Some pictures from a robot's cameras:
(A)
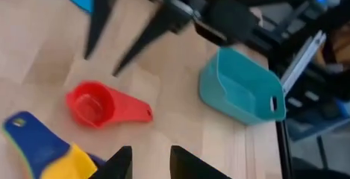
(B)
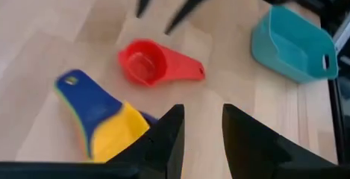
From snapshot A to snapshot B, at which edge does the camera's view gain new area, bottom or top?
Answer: Bottom
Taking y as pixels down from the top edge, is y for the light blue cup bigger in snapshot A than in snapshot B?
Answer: Yes
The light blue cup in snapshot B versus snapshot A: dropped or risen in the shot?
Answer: Risen
